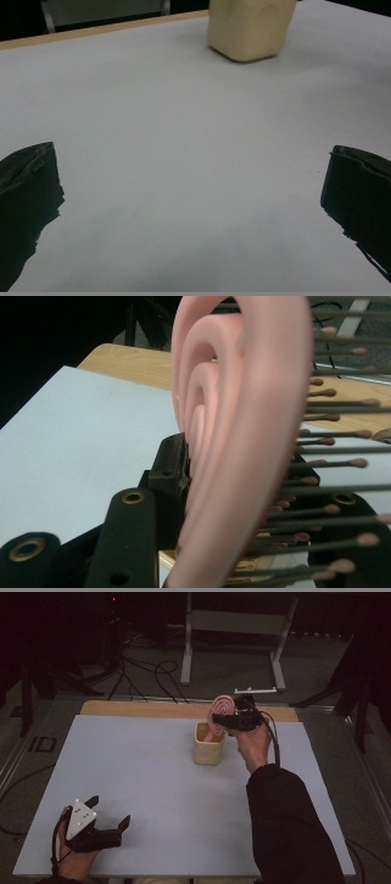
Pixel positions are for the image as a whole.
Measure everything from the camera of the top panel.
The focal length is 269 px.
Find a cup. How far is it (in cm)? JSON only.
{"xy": [252, 25], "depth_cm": 30.2}
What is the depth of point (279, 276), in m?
0.143
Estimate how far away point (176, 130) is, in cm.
23.7
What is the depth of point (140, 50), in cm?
36.6
